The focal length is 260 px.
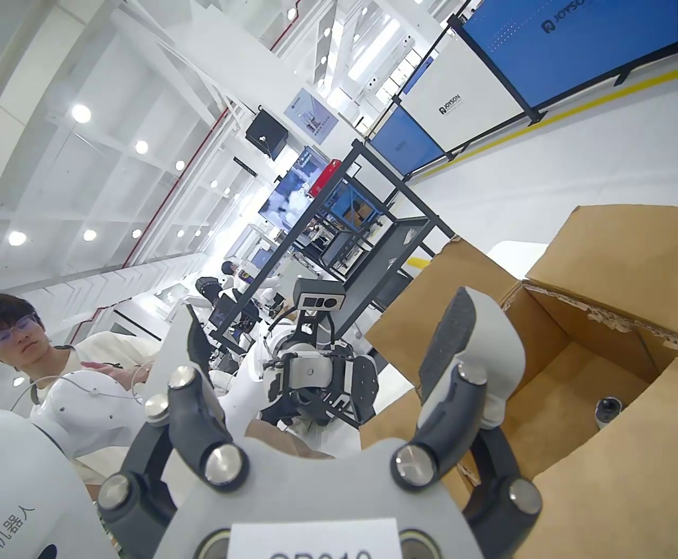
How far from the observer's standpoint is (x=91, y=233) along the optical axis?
3.587 m

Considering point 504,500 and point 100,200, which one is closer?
point 504,500

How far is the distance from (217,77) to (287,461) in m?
3.995

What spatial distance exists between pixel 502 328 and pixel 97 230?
516.8cm

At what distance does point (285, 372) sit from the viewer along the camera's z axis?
0.309m

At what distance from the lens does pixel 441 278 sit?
0.411 metres

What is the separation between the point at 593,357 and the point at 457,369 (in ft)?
1.507

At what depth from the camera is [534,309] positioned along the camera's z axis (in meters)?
0.386

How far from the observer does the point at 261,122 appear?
3.039 m

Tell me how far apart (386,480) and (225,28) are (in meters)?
4.249

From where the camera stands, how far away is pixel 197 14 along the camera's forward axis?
2.763 meters

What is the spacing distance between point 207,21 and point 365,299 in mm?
3978

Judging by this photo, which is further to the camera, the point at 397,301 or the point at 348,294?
the point at 348,294

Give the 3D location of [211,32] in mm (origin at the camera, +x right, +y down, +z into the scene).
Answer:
(-1461, -2868, 2822)

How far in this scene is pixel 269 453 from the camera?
6.1 cm

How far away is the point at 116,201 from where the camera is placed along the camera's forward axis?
3764mm

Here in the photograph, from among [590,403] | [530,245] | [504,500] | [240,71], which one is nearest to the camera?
[504,500]

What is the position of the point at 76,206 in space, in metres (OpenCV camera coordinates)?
(-3.397, -0.899, 3.174)

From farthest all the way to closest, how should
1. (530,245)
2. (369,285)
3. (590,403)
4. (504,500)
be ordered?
(369,285) → (530,245) → (590,403) → (504,500)

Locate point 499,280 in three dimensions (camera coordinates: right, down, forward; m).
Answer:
(0.257, 0.010, 0.396)

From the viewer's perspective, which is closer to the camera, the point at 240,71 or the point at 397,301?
the point at 397,301

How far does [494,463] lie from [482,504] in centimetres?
1.1

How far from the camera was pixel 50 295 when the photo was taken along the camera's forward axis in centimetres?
301.3
